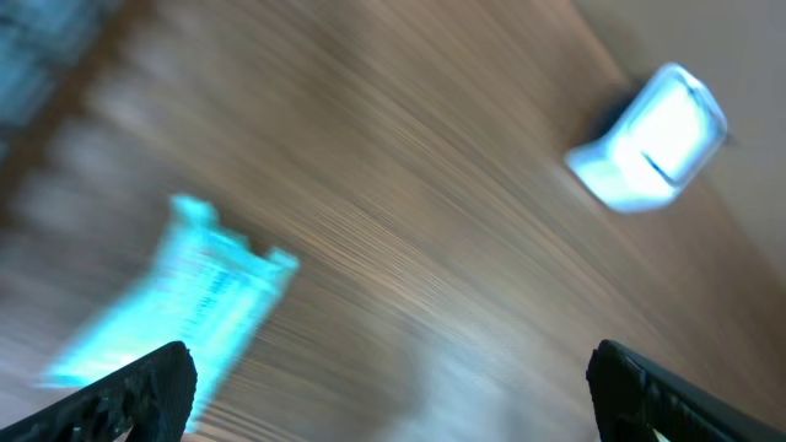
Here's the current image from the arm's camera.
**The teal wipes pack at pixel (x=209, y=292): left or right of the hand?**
I'm going with left.

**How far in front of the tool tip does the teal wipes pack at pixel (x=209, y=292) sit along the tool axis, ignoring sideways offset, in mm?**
Around 124 mm to go.

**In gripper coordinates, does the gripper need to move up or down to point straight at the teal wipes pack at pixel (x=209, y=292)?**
Move the gripper down.

